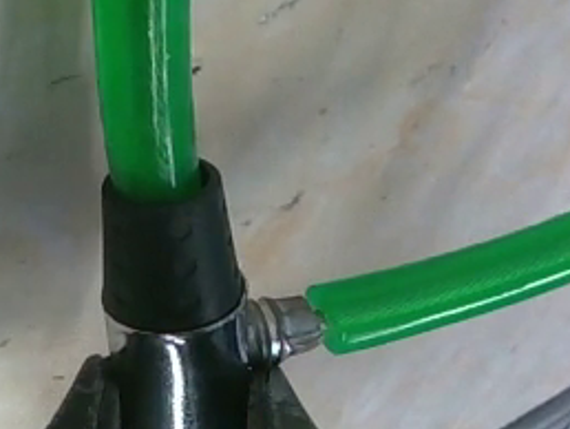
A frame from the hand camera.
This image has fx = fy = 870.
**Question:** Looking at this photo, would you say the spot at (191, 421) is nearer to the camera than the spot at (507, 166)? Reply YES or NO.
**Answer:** YES

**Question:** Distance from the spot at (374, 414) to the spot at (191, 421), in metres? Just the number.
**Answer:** 0.222

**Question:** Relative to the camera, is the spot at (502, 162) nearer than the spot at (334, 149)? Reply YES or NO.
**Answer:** NO

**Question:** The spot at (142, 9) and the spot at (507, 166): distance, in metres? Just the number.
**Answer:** 0.201

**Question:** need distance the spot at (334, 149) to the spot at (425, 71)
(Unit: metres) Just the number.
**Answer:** 0.030

